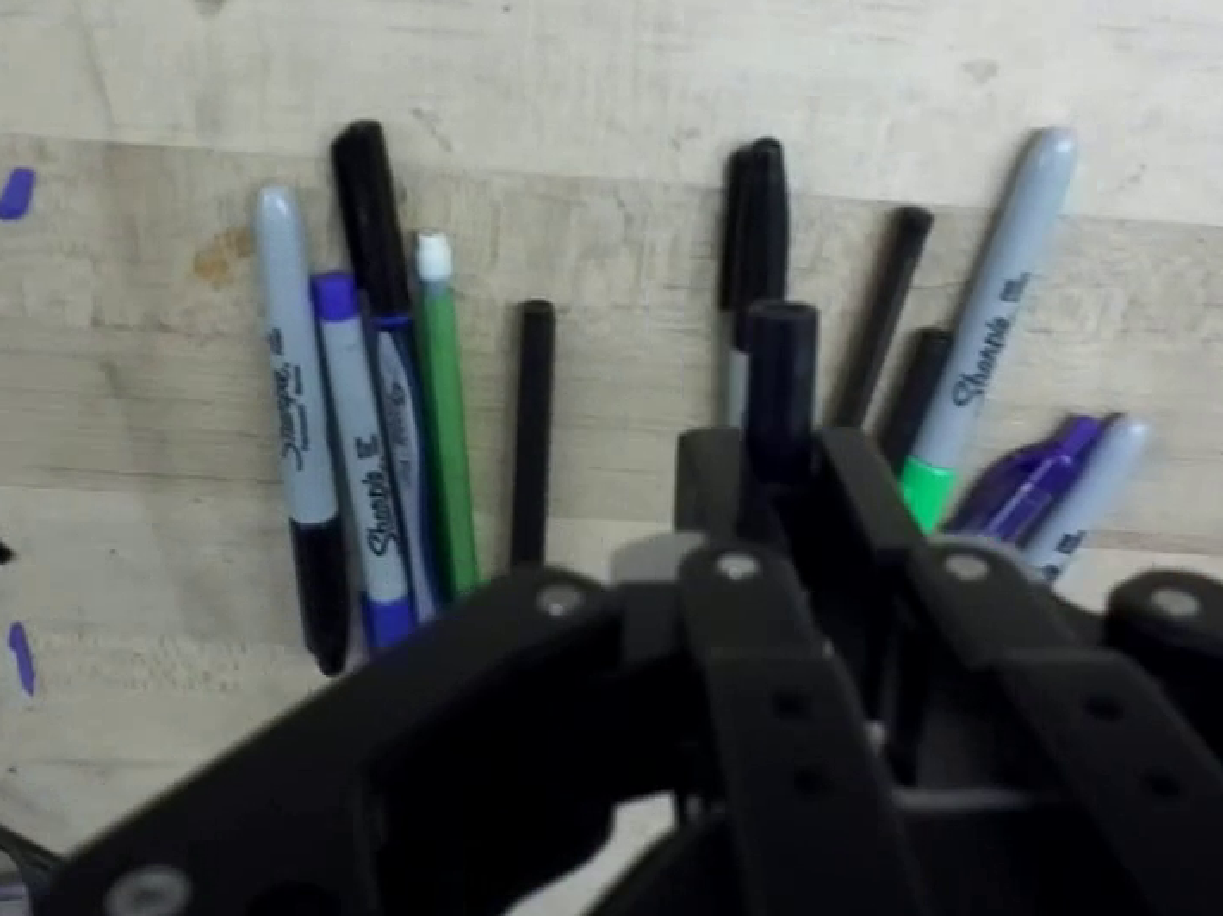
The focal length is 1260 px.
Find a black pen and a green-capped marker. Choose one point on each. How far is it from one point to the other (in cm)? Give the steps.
Black pen: pixel (782, 367), depth: about 16.6 cm
Green-capped marker: pixel (999, 302), depth: about 29.7 cm
Gap in the image plane: about 7.7 cm
Depth gap = 29.7 - 16.6 = 13.1 cm
Total distance = sqrt(gap in the image plane^2 + depth gap^2) = sqrt(7.7^2 + 13.1^2) = 15.2 cm
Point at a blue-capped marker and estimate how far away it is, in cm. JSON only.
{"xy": [364, 453], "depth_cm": 31.1}
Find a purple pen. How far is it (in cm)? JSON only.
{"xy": [1041, 474], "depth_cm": 32.3}
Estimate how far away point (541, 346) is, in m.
0.304
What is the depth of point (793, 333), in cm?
16.6
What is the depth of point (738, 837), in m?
0.083
